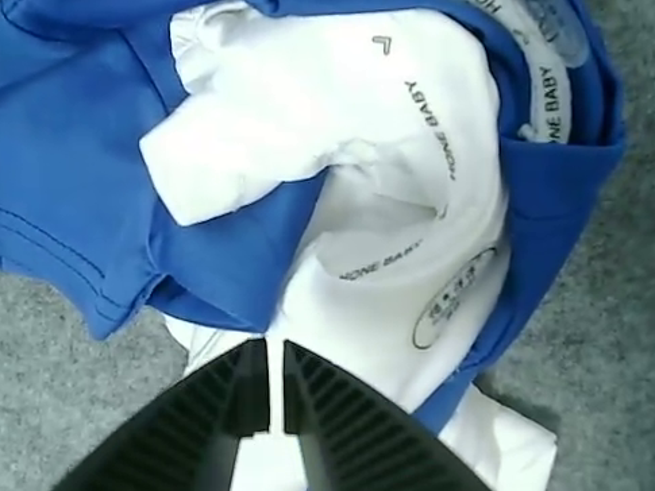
depth of the point at (381, 306)
In cm, please. A rough figure will do. Format: JSON
Answer:
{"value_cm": 15}
How much distance lies between the point at (381, 306) and the point at (253, 135), point to point (cm)? A rough figure will do. Format: JSON
Answer:
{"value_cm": 5}
the depth at the point at (120, 223) (cm)? A rough figure will do. Format: JSON
Answer:
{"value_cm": 20}
Give the depth of the point at (253, 135) relative to the camera. In cm, please. A rough figure will do. Format: JSON
Answer:
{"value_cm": 15}
i need the depth for the point at (355, 250)
In cm, please. A rough figure will do. Format: JSON
Answer:
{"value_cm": 17}
Give the depth of the point at (97, 403) relative to the camera. In cm, please. A rough figure will do. Format: JSON
Answer:
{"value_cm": 24}
